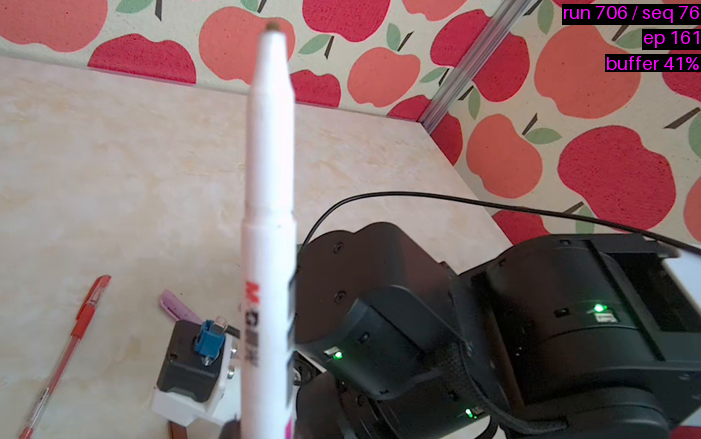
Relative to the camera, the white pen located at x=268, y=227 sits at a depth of 2.7in.
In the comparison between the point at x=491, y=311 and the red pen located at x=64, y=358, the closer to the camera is the point at x=491, y=311.
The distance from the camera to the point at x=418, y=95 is 40.9in.
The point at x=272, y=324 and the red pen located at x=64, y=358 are 14.1in apart.
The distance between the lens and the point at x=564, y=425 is 7.6in.
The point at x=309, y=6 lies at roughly 28.7in from the camera.
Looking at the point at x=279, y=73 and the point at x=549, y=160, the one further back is the point at x=549, y=160.
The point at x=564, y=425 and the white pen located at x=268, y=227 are 7.0in apart.
